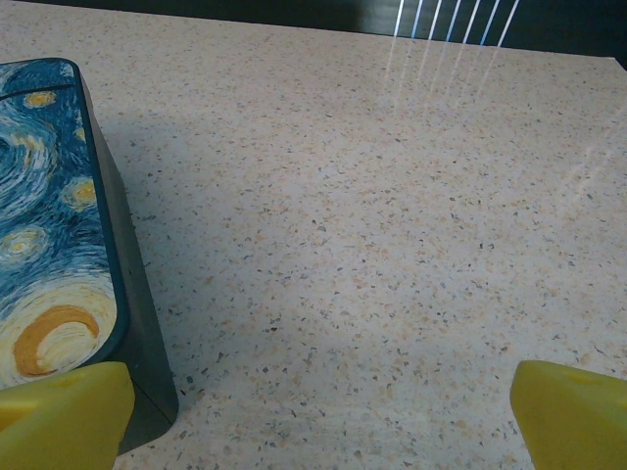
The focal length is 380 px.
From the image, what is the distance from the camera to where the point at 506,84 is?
354 mm

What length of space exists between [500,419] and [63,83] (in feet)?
0.807

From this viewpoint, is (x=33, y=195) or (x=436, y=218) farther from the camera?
(x=436, y=218)

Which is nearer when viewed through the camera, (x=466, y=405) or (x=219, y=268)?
(x=466, y=405)

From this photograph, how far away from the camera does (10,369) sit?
3.67 inches

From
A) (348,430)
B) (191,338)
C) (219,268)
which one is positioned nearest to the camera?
(348,430)

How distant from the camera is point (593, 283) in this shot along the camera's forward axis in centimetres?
21.4

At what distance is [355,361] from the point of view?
177 mm

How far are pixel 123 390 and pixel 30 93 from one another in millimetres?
148

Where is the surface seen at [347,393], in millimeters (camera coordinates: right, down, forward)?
(14, 68, 168)

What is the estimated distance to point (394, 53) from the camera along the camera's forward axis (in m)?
0.380

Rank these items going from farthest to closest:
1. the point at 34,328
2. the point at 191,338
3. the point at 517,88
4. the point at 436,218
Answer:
1. the point at 517,88
2. the point at 436,218
3. the point at 191,338
4. the point at 34,328

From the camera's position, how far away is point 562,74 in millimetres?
373

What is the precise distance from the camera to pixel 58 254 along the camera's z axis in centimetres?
11.5

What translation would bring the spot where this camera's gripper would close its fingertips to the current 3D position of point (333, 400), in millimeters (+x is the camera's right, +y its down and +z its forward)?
(7, 35, 72)

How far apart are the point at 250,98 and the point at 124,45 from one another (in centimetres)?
15.1

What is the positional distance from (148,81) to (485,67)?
31.4 centimetres

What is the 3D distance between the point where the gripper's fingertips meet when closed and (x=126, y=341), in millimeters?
54

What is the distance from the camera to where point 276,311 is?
0.191 metres

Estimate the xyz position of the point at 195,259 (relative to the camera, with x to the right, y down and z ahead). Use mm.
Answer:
(-65, 11, 208)

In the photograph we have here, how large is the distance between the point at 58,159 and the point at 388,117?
236mm

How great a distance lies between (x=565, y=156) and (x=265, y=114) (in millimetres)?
232

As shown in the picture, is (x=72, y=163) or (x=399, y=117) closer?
(x=72, y=163)

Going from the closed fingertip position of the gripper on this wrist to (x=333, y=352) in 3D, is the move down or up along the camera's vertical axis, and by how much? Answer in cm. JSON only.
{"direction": "down", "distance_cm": 1.9}

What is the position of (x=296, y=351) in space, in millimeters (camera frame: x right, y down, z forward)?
(-9, 52, 179)

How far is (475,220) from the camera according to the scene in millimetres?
240

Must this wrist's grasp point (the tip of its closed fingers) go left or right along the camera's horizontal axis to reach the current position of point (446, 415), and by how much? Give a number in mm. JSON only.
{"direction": "right", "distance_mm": 55}
